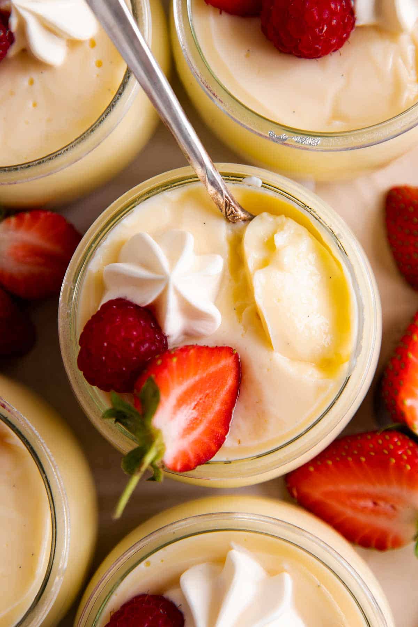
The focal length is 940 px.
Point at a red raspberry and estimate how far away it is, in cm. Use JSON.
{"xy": [119, 345], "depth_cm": 21.6}
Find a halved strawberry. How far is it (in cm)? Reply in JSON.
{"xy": [178, 410], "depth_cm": 21.5}
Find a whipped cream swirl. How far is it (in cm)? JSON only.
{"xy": [168, 283], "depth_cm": 22.6}
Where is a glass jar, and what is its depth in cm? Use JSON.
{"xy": [360, 349], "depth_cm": 23.5}
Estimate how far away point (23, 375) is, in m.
0.291
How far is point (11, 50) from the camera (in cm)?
24.8
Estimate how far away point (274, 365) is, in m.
0.229
